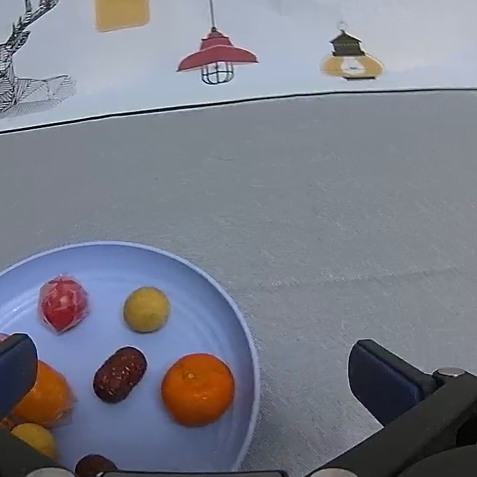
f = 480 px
Suppose the frame gets spun around a half turn. Would the small orange fruit at (x=199, y=382) then be to the left or right of the dark red date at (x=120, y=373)?
Answer:
left
Suppose the dark red date got nudged directly away from the small orange fruit at (x=199, y=382). Would it move to the left or right in the image?
Answer:
left
If this photo were rotated 90 degrees counterclockwise, would the light blue plate at (x=134, y=431) end up nearer the bottom or top?
Answer:
bottom
